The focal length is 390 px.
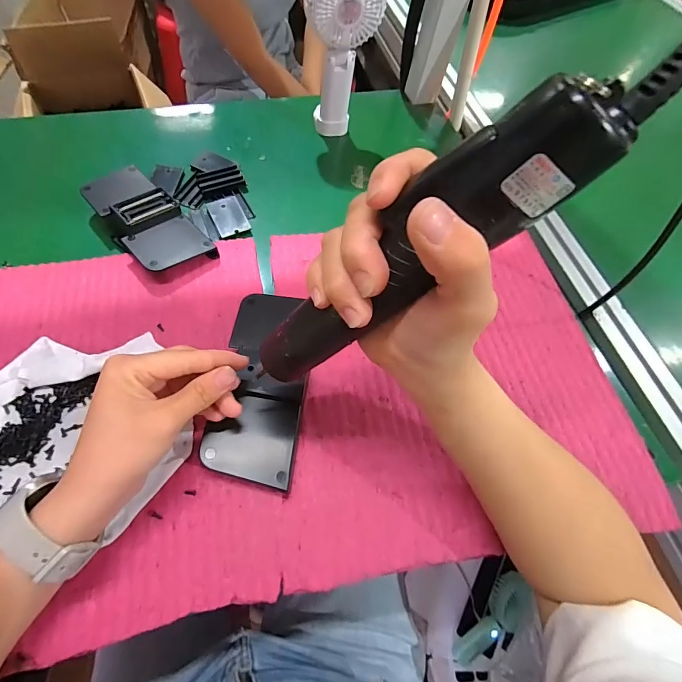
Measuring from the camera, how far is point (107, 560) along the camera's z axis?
275 mm

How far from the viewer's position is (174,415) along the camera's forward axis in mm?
246

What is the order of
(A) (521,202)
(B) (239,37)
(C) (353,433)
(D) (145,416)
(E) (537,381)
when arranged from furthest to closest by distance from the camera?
1. (B) (239,37)
2. (E) (537,381)
3. (C) (353,433)
4. (D) (145,416)
5. (A) (521,202)

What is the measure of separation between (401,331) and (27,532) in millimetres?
233

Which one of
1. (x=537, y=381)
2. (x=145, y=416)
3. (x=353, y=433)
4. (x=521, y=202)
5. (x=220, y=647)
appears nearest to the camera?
(x=521, y=202)

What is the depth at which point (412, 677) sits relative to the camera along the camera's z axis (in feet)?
1.52

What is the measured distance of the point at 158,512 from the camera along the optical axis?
0.962ft

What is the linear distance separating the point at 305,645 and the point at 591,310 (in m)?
0.46

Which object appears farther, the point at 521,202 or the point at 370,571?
the point at 370,571

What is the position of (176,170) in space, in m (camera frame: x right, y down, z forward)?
(-0.207, -0.213, 0.460)

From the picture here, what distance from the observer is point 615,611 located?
0.845ft

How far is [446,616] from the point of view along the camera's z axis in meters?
0.86

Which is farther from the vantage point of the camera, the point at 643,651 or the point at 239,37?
the point at 239,37

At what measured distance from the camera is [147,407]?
9.26 inches

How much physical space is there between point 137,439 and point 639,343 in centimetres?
47.0

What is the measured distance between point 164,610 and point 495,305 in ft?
0.93

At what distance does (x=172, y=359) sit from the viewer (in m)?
0.26

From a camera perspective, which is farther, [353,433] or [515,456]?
[353,433]

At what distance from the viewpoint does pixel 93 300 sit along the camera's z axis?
0.36 metres

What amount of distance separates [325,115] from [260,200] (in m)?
0.16

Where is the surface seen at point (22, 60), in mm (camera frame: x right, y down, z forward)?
(-769, -677, 835)

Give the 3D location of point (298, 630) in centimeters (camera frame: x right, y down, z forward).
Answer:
(-5.1, 32.1, 46.7)

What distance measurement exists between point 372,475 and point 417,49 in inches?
22.47
